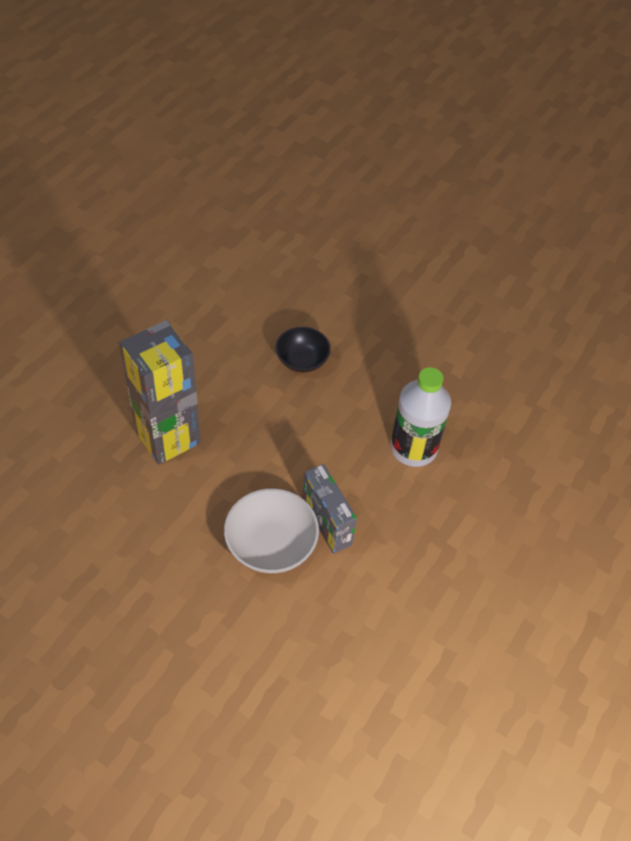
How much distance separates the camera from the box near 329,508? about 1.14 meters
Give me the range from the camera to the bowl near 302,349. about 1.37 meters
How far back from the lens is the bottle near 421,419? about 1.18 meters
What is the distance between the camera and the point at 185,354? about 1.12 meters
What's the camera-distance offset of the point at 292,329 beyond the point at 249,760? about 0.32 meters
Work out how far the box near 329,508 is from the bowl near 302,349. about 0.31 meters
